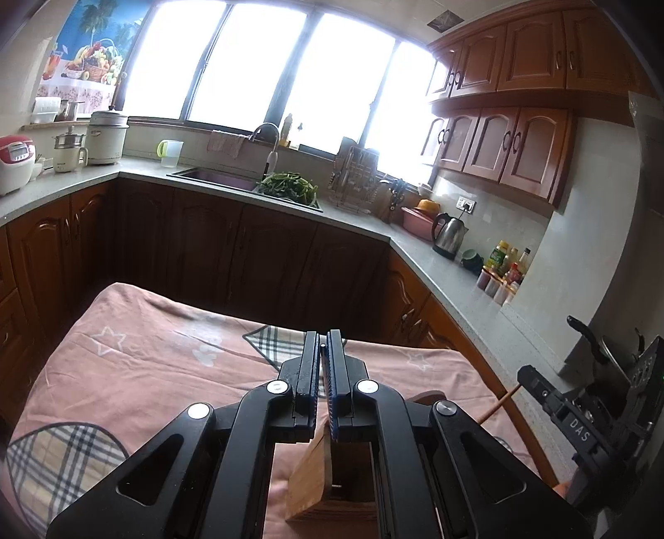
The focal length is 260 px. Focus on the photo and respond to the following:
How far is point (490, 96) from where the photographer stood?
0.803 m

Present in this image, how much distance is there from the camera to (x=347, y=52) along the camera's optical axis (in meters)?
1.380

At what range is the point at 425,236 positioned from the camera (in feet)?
4.928

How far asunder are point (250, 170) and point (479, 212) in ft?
4.811

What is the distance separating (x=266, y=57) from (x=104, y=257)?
170.2cm

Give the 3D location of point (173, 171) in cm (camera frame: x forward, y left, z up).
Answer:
(116.4, 80.3, 55.6)

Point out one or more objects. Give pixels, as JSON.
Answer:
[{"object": "wooden holder", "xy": [332, 485]}, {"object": "chopstick", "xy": [322, 367]}]

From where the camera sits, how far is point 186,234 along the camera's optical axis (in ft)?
3.679

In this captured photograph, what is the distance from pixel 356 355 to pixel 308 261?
83.5 centimetres

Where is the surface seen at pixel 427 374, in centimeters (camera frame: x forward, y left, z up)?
(46.0, -21.9, -20.9)

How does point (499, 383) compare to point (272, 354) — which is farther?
point (499, 383)

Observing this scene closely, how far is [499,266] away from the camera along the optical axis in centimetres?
104.1

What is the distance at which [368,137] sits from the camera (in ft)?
5.578

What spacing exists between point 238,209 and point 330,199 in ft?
2.152

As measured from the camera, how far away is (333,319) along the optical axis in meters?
1.418

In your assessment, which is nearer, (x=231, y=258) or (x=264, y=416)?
(x=264, y=416)

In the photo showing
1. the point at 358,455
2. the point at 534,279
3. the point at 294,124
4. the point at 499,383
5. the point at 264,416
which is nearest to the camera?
the point at 264,416

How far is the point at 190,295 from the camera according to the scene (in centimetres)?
126.9
